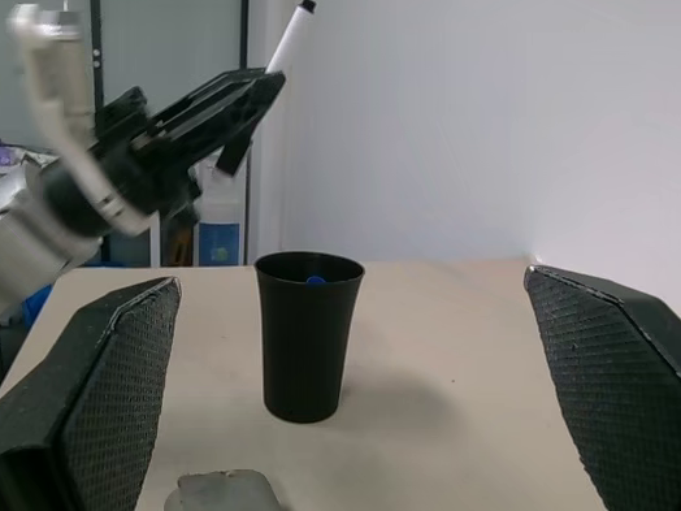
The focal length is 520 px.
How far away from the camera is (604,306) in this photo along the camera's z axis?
79mm

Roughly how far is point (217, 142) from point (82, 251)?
0.107m

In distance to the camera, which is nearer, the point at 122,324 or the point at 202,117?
the point at 122,324

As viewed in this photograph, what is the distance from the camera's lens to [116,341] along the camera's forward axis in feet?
0.228

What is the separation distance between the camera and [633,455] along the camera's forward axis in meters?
0.072

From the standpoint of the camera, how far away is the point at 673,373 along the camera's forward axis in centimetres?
6.6

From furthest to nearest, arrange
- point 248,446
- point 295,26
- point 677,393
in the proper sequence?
point 248,446, point 295,26, point 677,393

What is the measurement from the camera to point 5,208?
25.0 cm

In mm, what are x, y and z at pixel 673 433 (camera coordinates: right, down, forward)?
(40, 22, 66)

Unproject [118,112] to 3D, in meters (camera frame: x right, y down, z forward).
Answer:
(-0.110, -0.071, 0.251)

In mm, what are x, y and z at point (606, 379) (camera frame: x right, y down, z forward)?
(39, 18, 78)

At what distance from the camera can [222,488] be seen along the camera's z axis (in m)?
0.276

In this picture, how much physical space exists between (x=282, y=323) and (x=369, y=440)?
10.8 cm

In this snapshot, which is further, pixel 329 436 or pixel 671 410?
pixel 329 436

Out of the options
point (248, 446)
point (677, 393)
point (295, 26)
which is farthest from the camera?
point (248, 446)

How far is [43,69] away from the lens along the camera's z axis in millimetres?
215

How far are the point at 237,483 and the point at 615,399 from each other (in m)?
0.249

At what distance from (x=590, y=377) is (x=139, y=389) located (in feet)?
0.227

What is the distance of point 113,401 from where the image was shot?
6.7 cm

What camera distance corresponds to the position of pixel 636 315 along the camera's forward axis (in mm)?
75

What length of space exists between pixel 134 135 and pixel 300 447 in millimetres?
239

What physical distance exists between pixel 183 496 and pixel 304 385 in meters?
0.138

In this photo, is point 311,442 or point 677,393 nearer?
point 677,393
